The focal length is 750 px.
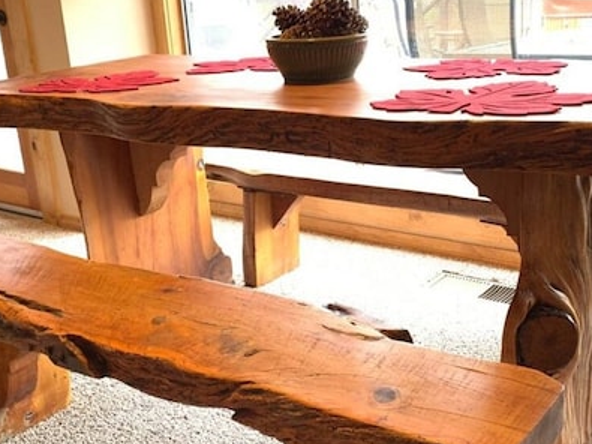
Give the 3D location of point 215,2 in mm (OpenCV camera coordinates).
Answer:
(-362, -987, 3428)

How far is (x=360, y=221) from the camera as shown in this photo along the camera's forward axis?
9.93 ft

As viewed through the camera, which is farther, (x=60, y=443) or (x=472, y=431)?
(x=60, y=443)

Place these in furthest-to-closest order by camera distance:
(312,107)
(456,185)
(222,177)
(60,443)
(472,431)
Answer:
(222,177) → (456,185) → (60,443) → (312,107) → (472,431)

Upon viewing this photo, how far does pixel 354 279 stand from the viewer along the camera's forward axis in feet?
8.59

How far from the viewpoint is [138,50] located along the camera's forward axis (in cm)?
337

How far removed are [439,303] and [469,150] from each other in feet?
4.33

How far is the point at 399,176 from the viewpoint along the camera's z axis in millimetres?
2261

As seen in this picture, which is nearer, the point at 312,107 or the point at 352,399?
the point at 352,399

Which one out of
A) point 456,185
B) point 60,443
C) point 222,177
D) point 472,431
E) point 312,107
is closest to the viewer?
point 472,431

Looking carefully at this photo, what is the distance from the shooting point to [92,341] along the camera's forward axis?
4.11 feet

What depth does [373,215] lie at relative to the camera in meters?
2.98

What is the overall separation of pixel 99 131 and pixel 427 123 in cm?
79

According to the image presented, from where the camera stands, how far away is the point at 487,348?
206 cm

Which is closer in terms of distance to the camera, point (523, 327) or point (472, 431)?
point (472, 431)

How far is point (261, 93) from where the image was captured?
1.54m

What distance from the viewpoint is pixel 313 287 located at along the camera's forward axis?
101 inches

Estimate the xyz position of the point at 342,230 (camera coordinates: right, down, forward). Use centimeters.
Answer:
(19, 3, 309)

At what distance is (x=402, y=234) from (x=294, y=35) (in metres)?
1.48

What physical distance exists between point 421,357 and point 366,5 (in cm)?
211

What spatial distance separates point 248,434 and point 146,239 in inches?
29.9

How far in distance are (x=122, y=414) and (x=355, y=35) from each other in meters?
1.08

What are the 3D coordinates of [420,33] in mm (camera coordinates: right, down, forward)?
(459, -693, 2774)
